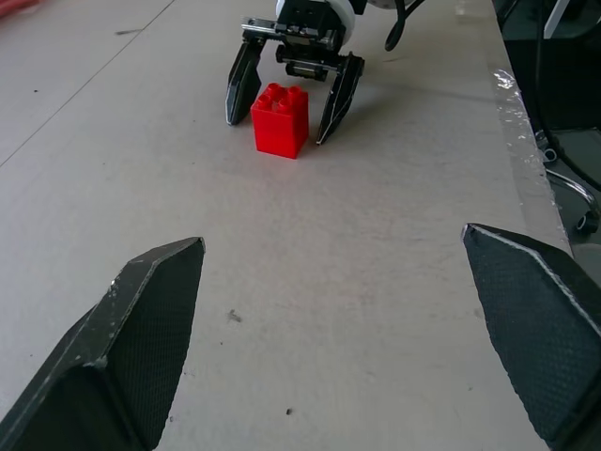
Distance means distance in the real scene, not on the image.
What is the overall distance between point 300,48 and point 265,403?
25.2 cm

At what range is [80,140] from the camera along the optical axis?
0.982 feet

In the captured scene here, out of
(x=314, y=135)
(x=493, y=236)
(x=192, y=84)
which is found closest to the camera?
(x=493, y=236)

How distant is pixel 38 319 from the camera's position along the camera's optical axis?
201 millimetres

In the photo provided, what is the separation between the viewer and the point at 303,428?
0.160m

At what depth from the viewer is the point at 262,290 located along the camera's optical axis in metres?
0.205

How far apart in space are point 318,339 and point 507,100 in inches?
10.13

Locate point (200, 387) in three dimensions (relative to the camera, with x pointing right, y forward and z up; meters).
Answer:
(-0.047, 0.173, -0.076)

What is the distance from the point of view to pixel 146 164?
27.7 centimetres

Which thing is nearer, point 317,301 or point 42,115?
point 317,301

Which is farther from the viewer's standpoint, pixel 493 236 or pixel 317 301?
pixel 317 301

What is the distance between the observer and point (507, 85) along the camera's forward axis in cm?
31.7

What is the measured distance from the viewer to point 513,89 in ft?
1.028

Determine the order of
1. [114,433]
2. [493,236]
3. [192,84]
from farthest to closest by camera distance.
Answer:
[192,84], [493,236], [114,433]

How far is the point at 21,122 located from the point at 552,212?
0.417 meters

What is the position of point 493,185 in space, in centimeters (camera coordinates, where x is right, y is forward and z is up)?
(12.7, 24.3, 2.7)

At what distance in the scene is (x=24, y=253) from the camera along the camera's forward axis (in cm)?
23.0

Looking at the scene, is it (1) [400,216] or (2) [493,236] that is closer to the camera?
(2) [493,236]

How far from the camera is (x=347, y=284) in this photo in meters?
0.204

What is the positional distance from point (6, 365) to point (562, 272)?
0.239 meters

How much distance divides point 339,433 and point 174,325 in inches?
4.44

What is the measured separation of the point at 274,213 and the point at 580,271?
18.6cm

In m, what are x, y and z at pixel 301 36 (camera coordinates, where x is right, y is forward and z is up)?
(0.001, 0.272, 0.141)
